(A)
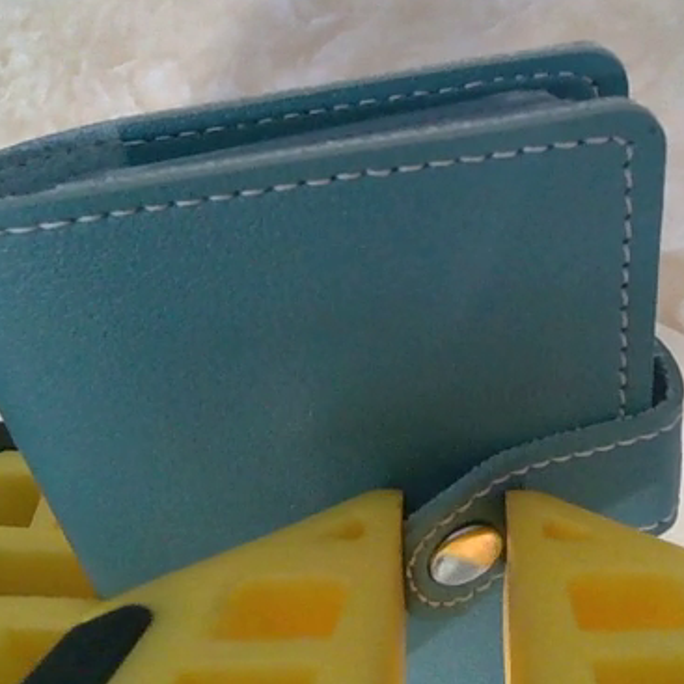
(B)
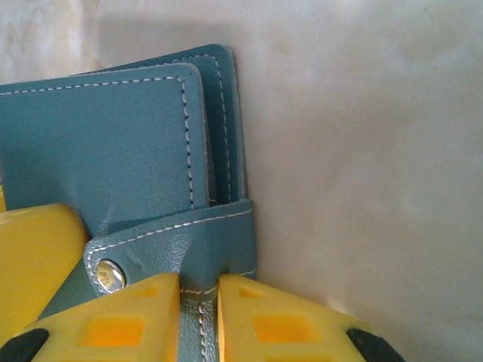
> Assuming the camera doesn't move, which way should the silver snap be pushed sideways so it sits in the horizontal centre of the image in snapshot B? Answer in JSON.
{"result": "right"}
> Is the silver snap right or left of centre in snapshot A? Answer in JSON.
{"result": "right"}
